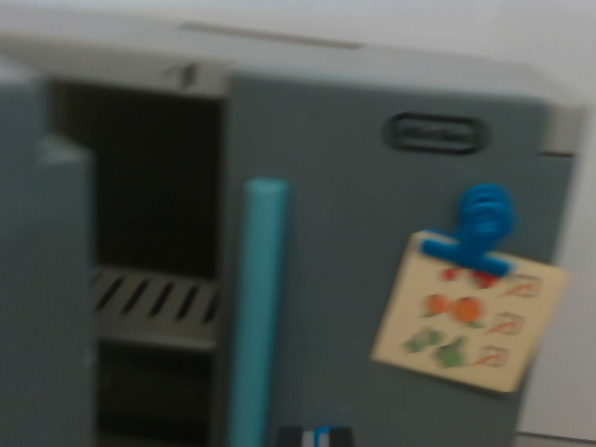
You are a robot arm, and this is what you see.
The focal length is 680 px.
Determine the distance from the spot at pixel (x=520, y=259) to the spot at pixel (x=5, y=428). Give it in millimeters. 247 mm
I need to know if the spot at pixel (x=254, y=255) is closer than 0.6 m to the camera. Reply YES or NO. YES
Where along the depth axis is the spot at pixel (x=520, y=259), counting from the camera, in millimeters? 343 mm
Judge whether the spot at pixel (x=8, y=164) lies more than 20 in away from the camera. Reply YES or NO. NO
